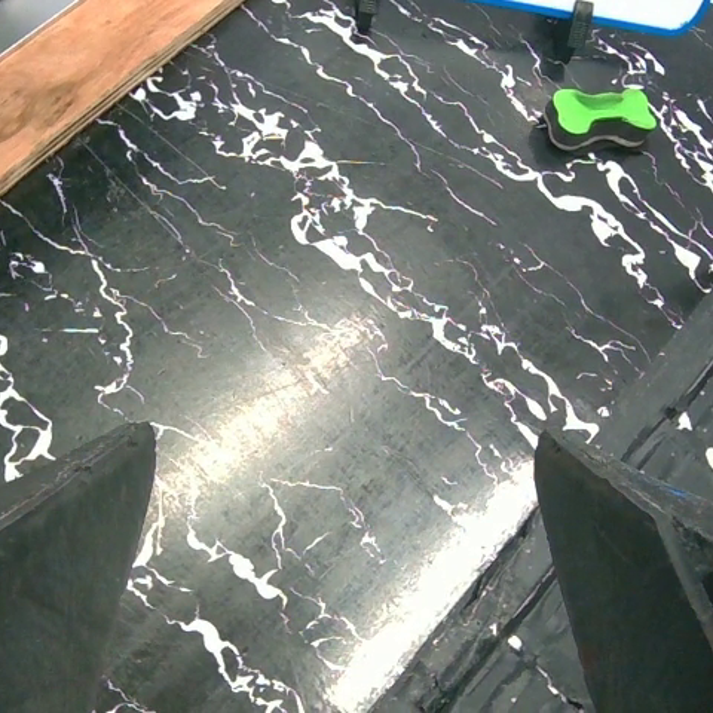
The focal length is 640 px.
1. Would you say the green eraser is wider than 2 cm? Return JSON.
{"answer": true}
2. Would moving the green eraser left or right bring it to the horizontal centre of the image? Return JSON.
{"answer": "left"}
